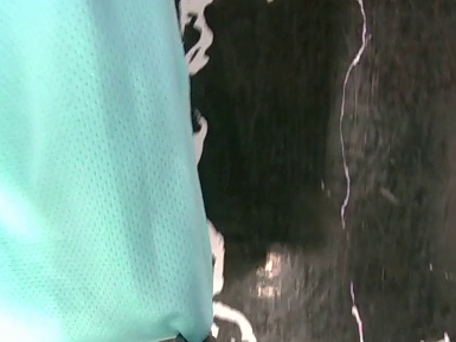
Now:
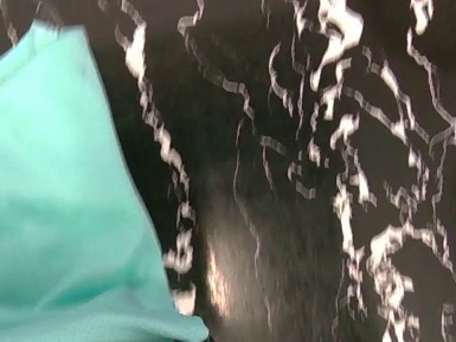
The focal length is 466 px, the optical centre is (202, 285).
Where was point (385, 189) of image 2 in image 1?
out of view
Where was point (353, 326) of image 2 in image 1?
out of view
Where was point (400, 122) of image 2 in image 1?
out of view
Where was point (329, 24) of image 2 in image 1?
out of view
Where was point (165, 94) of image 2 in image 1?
out of view
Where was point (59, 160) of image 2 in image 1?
out of view
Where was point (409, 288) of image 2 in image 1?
out of view
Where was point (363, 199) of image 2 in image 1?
out of view
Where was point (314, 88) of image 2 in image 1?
out of view
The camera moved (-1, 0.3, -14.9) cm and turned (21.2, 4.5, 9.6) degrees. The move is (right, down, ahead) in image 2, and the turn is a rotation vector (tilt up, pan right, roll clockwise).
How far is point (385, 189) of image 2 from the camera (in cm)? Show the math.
Match in image 1: out of view, so can't triangulate
Depth by eye ≈ 29.6 cm
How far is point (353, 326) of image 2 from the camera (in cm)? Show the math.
Match in image 1: out of view, so can't triangulate
Depth by eye ≈ 30.7 cm
